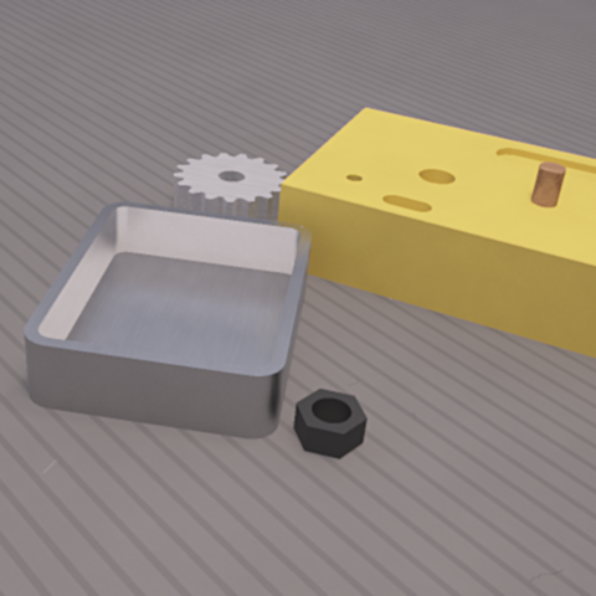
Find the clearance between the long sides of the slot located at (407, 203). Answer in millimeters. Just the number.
9
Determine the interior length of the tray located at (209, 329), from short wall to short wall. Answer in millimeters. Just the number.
91
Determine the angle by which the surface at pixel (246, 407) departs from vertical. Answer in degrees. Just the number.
0
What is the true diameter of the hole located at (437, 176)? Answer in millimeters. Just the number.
15
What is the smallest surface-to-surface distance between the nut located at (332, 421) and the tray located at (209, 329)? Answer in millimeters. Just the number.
5
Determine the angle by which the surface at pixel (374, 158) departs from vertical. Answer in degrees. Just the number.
90
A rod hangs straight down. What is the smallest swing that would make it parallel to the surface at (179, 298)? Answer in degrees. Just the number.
90
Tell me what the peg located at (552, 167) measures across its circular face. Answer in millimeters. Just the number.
10
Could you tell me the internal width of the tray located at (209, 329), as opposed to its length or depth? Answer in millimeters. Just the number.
72
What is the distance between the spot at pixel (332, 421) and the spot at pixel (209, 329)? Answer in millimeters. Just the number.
59
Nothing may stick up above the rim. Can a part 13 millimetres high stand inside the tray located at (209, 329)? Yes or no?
yes
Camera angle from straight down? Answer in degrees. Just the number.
58
